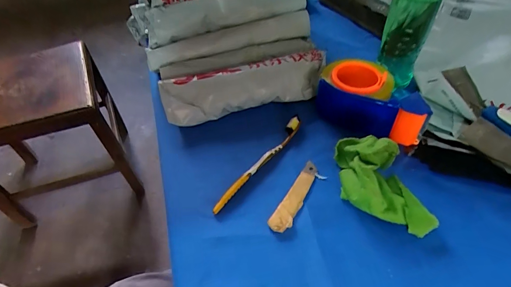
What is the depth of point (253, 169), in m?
0.419
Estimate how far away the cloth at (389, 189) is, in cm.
38.0
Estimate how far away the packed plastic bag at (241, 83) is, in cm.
49.9
